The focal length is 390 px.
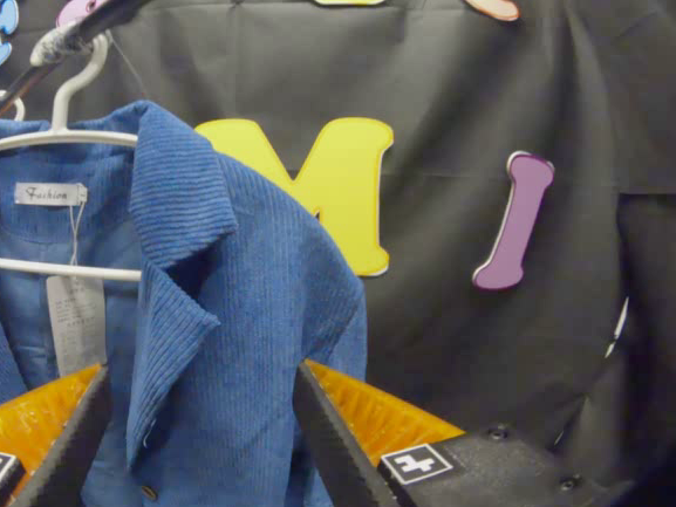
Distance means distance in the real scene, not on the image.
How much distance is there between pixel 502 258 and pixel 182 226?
24.69 inches

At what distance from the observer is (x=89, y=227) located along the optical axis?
0.688ft

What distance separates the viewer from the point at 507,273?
0.68m

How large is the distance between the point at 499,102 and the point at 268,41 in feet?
1.54

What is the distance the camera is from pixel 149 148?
0.587ft

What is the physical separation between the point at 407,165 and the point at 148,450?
585mm

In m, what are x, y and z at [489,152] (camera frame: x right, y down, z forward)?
(0.295, -0.194, 0.641)

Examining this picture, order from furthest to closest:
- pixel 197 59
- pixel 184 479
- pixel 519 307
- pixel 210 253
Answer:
pixel 519 307, pixel 197 59, pixel 184 479, pixel 210 253

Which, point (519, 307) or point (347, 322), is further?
point (519, 307)

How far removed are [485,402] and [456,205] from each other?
1.591ft

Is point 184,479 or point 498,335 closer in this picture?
point 184,479

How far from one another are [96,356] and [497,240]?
653mm

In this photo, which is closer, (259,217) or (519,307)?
(259,217)

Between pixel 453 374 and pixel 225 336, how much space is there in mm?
646

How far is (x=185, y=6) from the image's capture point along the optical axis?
0.57 metres

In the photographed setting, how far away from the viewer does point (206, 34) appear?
586 millimetres

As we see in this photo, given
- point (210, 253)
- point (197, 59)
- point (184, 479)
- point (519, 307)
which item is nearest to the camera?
point (210, 253)

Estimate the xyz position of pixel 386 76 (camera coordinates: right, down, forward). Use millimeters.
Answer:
(113, -356, 624)

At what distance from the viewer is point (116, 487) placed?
0.862 ft

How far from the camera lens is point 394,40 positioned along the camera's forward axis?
0.63 meters

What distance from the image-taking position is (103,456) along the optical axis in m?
0.25

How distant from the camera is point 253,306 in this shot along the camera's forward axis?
0.658ft

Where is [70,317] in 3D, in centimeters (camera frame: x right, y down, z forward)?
(-17.9, 5.6, 20.8)
